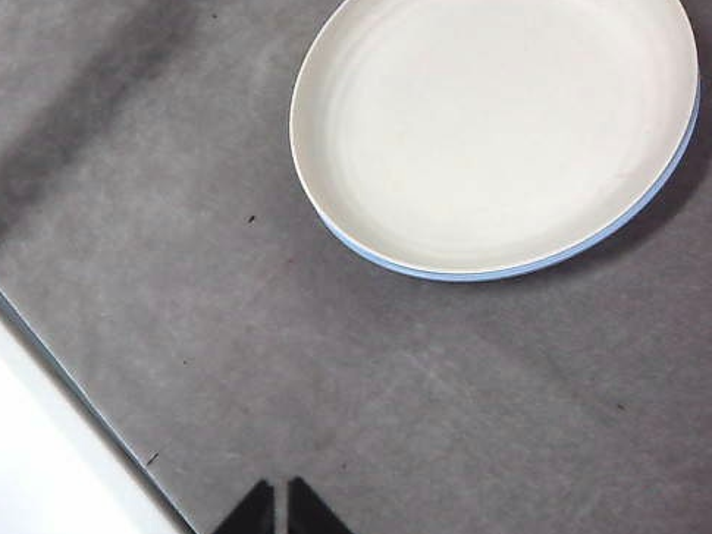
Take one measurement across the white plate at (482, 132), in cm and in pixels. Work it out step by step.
Real span ~ 19.9 cm
Edge pixels: (291, 136), (689, 136)
Apparent span = 689 - 291 = 398 px
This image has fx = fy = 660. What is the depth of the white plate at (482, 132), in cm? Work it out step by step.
Depth = focal length * real span / apparent span = 660 * 19.9 / 398 = 33.0 cm
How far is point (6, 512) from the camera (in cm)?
40.1
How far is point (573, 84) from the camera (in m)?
0.352
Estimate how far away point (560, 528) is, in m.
0.290
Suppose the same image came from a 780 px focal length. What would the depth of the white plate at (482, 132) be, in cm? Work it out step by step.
Depth = focal length * real span / apparent span = 780 * 19.9 / 398 = 39.0 cm
